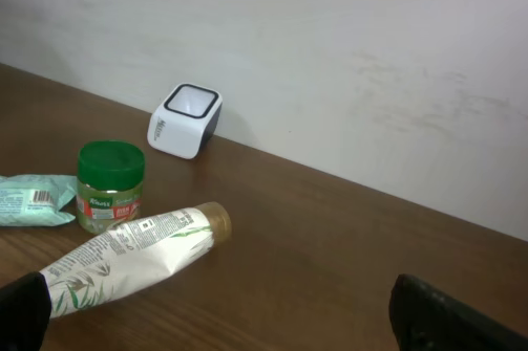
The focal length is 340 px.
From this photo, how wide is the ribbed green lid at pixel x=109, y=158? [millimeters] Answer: 61 mm
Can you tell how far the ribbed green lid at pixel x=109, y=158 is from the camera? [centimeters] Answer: 33.6 cm
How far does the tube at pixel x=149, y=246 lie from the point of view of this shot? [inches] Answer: 12.0 in
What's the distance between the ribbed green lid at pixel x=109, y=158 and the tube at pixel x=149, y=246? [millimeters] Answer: 97 mm
